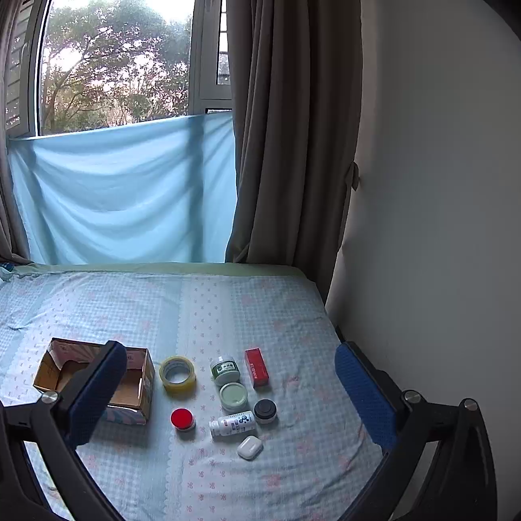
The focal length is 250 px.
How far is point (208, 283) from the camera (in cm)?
95.3
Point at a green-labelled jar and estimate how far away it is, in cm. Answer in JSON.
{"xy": [225, 370], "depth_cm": 59.4}
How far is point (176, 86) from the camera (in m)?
0.838
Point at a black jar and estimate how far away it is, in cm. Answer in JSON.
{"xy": [264, 410], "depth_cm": 51.6}
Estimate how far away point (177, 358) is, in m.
0.643
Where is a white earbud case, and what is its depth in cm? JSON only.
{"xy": [250, 447], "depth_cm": 46.1}
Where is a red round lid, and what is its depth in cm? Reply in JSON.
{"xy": [182, 419], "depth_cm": 50.1}
